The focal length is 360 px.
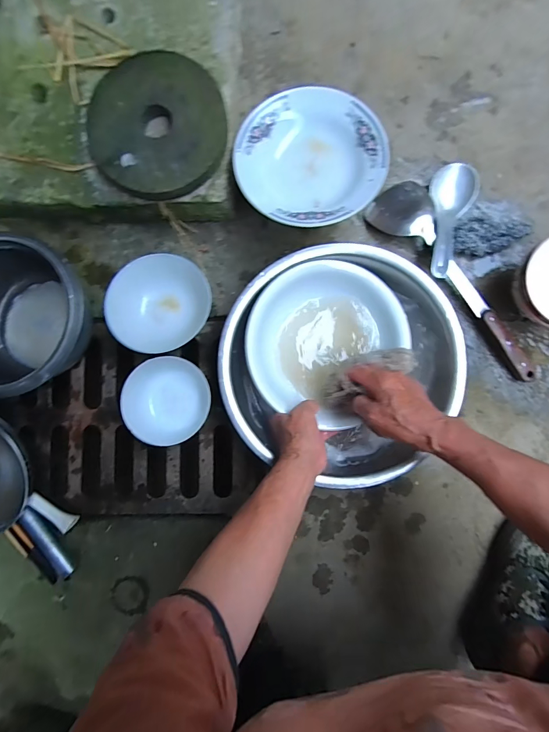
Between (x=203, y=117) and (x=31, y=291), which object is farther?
(x=31, y=291)

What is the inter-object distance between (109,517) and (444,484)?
1.718 feet

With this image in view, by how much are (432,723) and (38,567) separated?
0.574 metres

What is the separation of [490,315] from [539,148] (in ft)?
0.938

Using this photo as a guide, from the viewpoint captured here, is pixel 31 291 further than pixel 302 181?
Yes

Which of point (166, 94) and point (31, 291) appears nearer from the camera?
point (166, 94)

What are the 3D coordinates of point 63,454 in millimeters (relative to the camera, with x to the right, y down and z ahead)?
(-337, 141, 572)

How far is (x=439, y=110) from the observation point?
0.579m

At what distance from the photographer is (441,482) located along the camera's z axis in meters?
0.547

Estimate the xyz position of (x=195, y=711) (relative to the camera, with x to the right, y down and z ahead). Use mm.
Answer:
(-50, 220, 228)

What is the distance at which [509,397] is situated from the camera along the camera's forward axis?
54.8cm

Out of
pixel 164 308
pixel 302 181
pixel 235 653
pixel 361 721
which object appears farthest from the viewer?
pixel 164 308

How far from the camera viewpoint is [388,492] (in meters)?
0.549

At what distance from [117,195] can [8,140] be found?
0.178m

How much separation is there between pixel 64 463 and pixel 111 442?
0.084 m

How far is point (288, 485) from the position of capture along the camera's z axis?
1.292 feet

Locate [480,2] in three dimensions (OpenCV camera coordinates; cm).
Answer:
(33.6, -59.4, 58.5)

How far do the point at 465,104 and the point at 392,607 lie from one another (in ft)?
2.606

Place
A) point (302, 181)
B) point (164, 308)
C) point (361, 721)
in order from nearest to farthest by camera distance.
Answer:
point (361, 721) → point (302, 181) → point (164, 308)

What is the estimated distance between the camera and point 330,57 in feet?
1.921

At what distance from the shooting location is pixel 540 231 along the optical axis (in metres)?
0.568

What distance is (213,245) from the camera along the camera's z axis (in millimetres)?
582

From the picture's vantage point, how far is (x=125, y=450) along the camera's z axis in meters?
0.565
